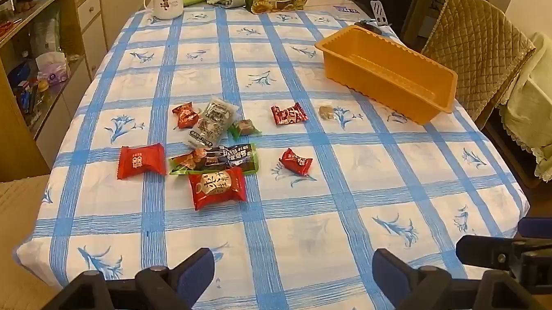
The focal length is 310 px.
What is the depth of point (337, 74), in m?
0.548
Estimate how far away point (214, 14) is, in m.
0.712
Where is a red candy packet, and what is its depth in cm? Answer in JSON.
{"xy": [136, 161], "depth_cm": 34.0}
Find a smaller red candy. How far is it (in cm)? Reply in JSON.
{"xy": [297, 164], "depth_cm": 39.2}
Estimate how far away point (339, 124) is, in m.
0.482
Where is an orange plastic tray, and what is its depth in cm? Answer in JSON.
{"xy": [395, 89], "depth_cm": 49.5}
